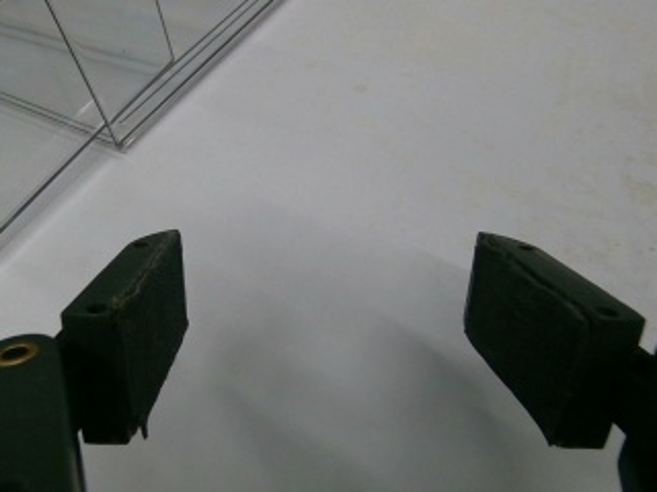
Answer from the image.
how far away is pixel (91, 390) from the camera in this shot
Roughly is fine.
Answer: 7 cm
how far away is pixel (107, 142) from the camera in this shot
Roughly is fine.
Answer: 16 cm
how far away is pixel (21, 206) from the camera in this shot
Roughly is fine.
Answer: 15 cm
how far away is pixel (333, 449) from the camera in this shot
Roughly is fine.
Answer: 10 cm
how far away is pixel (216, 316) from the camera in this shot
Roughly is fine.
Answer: 12 cm
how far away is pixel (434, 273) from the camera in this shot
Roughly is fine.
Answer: 13 cm
